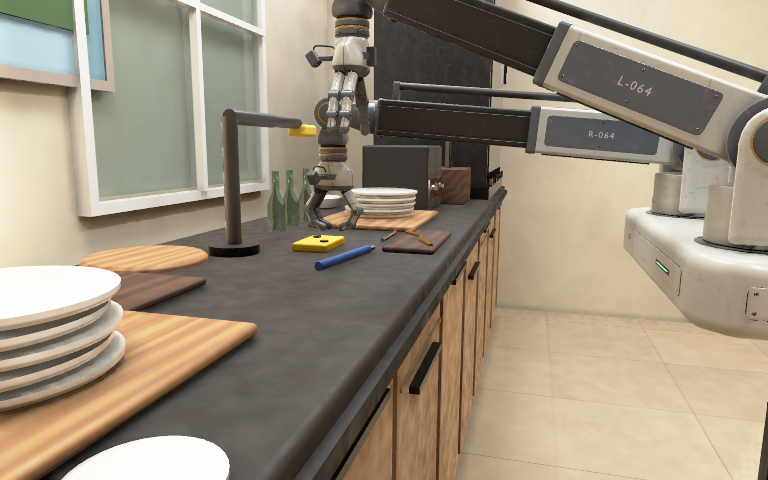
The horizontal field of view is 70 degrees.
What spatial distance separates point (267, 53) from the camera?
317.1 cm

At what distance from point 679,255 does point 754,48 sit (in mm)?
3474

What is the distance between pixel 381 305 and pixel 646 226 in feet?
1.520

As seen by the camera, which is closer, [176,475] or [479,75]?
[176,475]

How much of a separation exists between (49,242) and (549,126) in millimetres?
1617

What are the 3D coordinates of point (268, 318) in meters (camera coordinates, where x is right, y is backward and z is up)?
(-0.172, -0.822, -0.117)

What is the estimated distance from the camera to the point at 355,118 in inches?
43.23

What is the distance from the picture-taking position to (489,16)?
2.608ft

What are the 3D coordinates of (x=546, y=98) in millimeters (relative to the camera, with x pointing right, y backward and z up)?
(307, -1041, 267)

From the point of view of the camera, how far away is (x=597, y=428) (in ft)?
7.560

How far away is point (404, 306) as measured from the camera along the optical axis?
0.895 m

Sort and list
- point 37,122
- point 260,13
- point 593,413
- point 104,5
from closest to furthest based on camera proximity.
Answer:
point 37,122 < point 104,5 < point 593,413 < point 260,13

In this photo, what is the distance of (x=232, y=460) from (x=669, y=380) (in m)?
2.864

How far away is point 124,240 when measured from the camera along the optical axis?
2131mm

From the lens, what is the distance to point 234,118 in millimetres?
1263

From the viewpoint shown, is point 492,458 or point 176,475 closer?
point 176,475

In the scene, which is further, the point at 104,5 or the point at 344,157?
the point at 104,5

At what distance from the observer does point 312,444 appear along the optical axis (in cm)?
51.1

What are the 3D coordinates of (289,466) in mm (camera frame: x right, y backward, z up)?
(-79, -463, -190)

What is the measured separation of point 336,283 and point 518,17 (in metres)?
0.549

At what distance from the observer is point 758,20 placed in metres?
3.339

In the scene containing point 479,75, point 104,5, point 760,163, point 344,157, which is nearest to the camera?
point 760,163

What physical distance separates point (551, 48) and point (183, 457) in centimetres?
66.0
